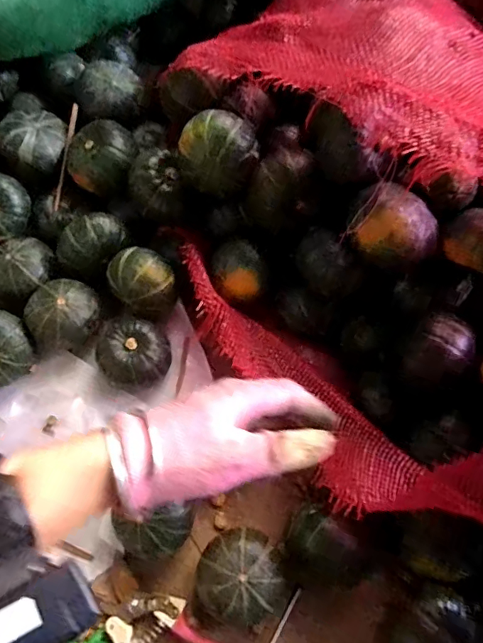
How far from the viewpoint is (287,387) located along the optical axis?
0.311 metres

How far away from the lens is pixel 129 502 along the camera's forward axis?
24.8cm

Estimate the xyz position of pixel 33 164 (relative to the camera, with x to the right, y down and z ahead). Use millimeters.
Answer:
(-285, -215, 649)

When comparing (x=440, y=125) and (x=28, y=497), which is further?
(x=440, y=125)

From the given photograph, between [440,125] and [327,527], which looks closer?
[440,125]

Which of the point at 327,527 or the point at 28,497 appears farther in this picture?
the point at 327,527

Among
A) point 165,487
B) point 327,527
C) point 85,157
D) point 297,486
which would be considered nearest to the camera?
point 165,487

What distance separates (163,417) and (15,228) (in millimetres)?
513

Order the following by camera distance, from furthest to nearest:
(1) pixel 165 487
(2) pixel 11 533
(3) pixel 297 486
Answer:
(3) pixel 297 486 → (1) pixel 165 487 → (2) pixel 11 533

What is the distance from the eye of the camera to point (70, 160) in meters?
0.652

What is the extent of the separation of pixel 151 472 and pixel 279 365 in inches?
13.70

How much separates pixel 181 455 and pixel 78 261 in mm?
451

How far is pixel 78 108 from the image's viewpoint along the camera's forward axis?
669mm

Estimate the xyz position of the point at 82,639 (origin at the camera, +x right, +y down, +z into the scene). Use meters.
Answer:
(-0.173, 0.347, 0.519)

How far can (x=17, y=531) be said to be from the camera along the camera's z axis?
0.218m

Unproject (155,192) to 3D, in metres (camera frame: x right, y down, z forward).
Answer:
(-0.112, -0.167, 0.617)

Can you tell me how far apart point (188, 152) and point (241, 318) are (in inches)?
8.15

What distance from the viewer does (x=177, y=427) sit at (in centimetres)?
26.0

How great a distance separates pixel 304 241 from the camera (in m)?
0.573

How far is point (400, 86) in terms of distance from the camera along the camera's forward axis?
465mm

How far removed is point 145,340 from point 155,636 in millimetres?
331

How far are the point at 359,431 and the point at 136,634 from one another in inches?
13.01

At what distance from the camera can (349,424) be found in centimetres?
53.3
